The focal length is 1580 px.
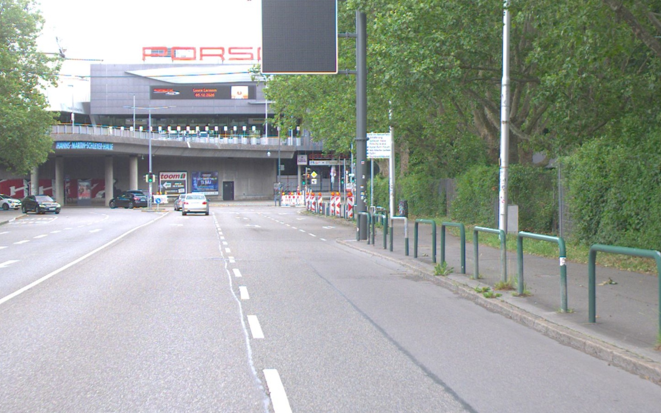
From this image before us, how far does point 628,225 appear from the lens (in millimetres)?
33312

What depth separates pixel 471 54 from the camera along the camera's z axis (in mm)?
48560

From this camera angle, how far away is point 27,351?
15145 mm

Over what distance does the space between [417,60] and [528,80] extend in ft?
18.0

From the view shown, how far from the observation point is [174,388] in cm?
1237

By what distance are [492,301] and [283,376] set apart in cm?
984

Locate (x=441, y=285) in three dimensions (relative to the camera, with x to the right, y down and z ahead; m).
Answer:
(1.90, 1.33, 26.95)

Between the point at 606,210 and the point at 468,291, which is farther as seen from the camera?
the point at 606,210

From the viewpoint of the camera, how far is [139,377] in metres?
13.1

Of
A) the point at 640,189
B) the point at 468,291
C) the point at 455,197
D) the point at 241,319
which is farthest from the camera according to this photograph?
the point at 455,197

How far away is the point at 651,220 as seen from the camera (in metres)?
31.7

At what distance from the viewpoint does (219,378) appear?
43.4ft

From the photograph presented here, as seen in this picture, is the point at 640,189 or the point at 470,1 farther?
the point at 470,1

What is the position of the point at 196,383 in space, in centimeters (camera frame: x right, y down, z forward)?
(-109, 143, 1281)

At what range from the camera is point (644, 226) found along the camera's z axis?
32.0m

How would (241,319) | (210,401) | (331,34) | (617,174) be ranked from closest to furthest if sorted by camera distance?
(210,401) < (241,319) < (617,174) < (331,34)

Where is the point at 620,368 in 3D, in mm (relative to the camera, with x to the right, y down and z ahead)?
(2629, 1457, 14350)

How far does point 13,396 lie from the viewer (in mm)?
11910

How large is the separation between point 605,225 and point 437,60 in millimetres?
11402

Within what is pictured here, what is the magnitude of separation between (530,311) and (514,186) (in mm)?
33674

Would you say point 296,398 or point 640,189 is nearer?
point 296,398

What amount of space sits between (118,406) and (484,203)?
170 ft

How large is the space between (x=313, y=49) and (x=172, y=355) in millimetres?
34844
